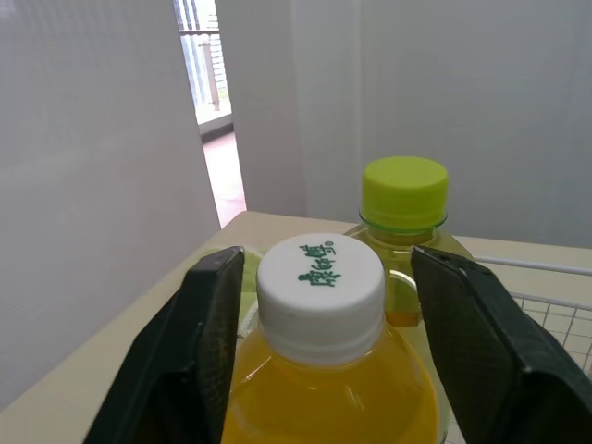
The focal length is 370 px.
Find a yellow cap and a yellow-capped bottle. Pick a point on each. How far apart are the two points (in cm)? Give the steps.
Yellow cap: at (403, 189), depth: about 10.5 cm
Yellow-capped bottle: at (324, 375), depth: about 8.6 cm
Offset in the image plane: about 5.2 cm
Depth offset = 10.5 - 8.6 = 1.9 cm
Straight-line distance = sqrt(offset in the image plane^2 + depth offset^2) = sqrt(5.2^2 + 1.9^2) = 5.5 cm
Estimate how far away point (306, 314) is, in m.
0.074
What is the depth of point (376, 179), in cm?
10.6
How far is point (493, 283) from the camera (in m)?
0.073
